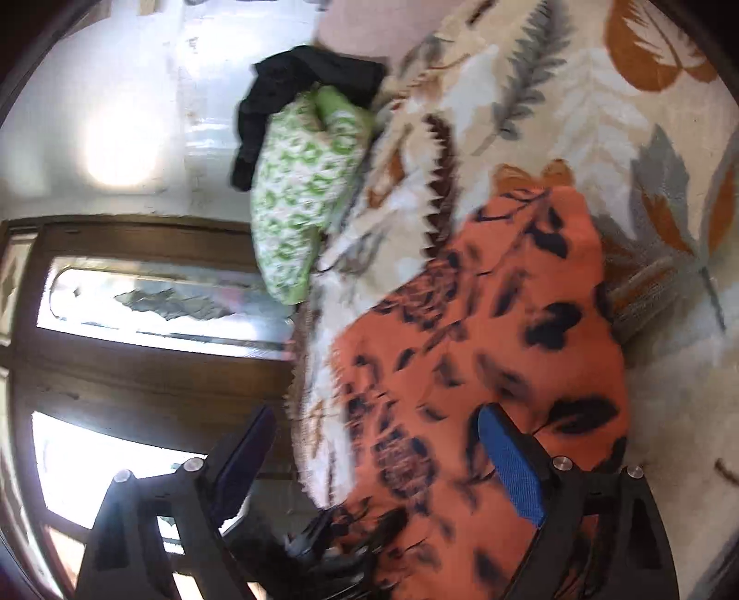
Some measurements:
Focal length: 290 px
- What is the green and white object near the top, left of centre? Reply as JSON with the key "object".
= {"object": "pillow"}
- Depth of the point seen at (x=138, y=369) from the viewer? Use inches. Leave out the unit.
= 32.2
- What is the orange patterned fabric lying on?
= A beige leaf-print blanket.
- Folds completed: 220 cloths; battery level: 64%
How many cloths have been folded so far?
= So far, 220 cloths have been folded.
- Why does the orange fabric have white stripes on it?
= It has dark flowers and leaves, not white stripes.
